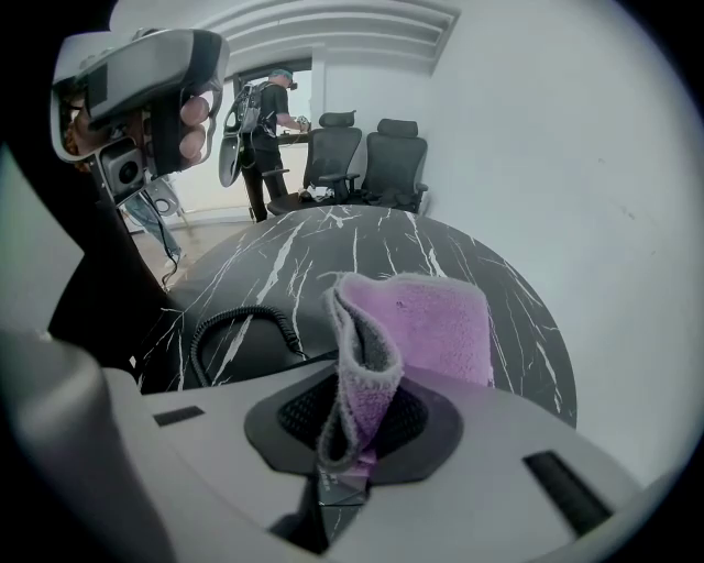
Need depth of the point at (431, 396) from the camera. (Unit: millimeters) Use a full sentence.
The camera is separated from the point at (431, 396) by 62mm.

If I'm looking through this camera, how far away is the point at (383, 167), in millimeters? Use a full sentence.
From where the picture was taken, the point at (383, 167) is about 1164mm away.

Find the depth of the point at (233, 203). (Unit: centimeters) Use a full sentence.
From the viewpoint of this photo, the point at (233, 203) is 196.9cm away.

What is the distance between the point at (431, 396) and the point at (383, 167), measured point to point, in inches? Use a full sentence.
The point at (431, 396) and the point at (383, 167) sit about 59.5in from each other.

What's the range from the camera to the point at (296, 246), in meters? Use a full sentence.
Seen from the camera, the point at (296, 246) lies at a depth of 0.384m.

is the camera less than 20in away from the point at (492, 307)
yes

